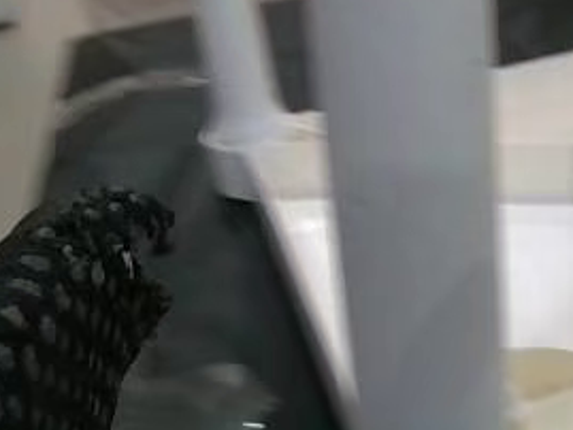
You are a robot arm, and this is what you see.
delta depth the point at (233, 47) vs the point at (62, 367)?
44.6 cm.
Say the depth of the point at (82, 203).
9.4 cm.
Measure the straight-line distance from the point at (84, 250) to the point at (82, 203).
0.9 cm.
